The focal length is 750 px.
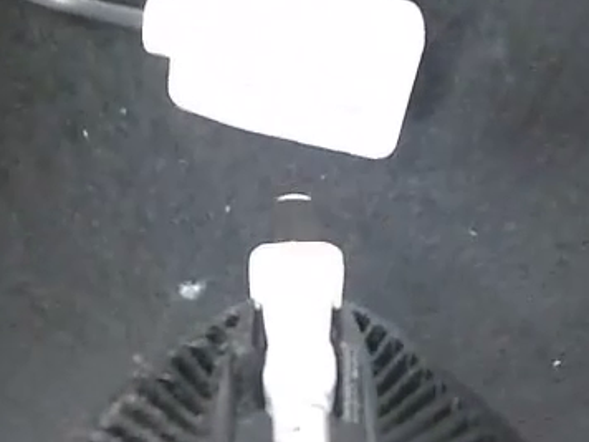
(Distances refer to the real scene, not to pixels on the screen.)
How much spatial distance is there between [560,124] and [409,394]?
89 millimetres

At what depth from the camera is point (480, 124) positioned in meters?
0.170

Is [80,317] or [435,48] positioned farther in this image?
[80,317]

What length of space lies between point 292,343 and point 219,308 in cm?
8.3

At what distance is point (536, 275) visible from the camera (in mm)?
187

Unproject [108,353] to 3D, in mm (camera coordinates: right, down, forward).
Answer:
(-52, 37, 215)

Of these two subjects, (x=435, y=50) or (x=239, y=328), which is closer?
(x=239, y=328)

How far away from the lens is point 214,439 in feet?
0.329

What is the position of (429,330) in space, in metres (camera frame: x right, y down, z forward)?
(0.036, 0.029, 0.198)

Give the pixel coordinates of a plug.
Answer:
[298, 277]

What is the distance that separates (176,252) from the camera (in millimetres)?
196

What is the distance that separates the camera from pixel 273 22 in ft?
0.490

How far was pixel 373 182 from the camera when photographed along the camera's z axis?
0.180 m

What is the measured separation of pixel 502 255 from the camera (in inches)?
7.29

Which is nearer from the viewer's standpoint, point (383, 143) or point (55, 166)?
point (383, 143)

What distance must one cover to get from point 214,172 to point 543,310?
91mm

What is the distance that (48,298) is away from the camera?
0.680ft

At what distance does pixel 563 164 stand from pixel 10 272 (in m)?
0.144
